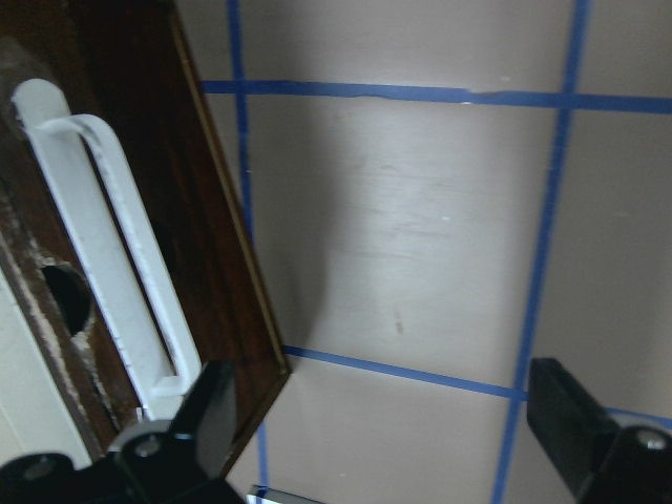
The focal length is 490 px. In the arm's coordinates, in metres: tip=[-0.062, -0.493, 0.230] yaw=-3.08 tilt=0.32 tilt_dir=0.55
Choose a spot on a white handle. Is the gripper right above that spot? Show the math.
White handle: at (55, 131)
Where the gripper would land: (452, 196)
Gap right in the image ~ -0.182 m
Gap up in the image ~ 0.064 m
Image right, in the arm's axes = (cos(yaw), sin(yaw)) = (cos(-3.08), sin(-3.08)) = (-0.998, -0.062)
Image up, in the arm's axes = (-sin(yaw), cos(yaw)) = (0.062, -0.998)
Move = gap right * image right + gap up * image up = -0.182 * (-0.998, -0.062) + 0.064 * (0.062, -0.998) = (0.186, -0.053) m
Goal = tip + move = (-0.062, -0.493) + (0.186, -0.053) = (0.124, -0.546) m
Length of the move = sqrt(0.186**2 + (-0.053)**2) = 0.193 m
Lined up (within 0.02 m)? 0.193 >= 0.02, so no
